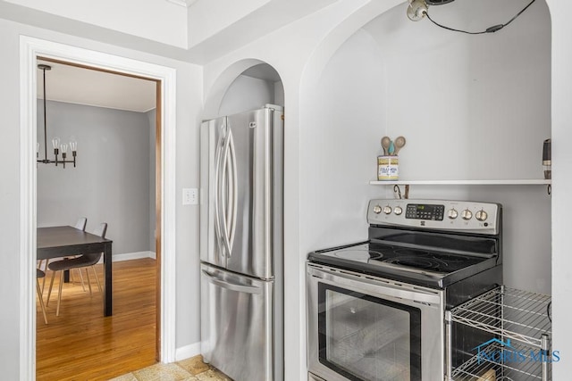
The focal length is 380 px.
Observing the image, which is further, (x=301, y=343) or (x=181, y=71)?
(x=181, y=71)

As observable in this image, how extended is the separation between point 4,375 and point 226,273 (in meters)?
1.29

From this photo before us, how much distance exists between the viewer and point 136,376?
2467mm

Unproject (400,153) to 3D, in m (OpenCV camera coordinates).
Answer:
(0.73, -0.24, 2.40)

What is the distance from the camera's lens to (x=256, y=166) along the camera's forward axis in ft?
7.05

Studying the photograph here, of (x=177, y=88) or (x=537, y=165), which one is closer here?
(x=537, y=165)

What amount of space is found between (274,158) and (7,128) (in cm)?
146

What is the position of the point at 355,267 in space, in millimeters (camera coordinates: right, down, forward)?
(323, 359, 1758)

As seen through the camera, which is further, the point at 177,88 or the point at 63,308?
the point at 63,308

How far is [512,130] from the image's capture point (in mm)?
1899

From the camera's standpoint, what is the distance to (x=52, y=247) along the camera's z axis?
3328mm

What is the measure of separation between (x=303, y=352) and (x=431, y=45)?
189 cm

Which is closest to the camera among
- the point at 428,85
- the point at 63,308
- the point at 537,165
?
the point at 537,165

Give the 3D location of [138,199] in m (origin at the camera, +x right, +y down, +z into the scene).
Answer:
(-2.46, 0.15, 6.25)

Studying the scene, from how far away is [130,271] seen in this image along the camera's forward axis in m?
5.34

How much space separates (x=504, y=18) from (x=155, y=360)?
3.03 meters

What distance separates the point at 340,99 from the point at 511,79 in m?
0.86

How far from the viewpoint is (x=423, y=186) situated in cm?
228

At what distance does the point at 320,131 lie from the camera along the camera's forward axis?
6.73 feet

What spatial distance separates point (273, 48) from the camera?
217cm

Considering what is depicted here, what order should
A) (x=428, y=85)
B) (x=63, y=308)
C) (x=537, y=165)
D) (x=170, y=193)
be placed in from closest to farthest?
(x=537, y=165) < (x=428, y=85) < (x=170, y=193) < (x=63, y=308)

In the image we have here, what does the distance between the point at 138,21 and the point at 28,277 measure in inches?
63.3

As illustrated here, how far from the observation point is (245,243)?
2234 millimetres
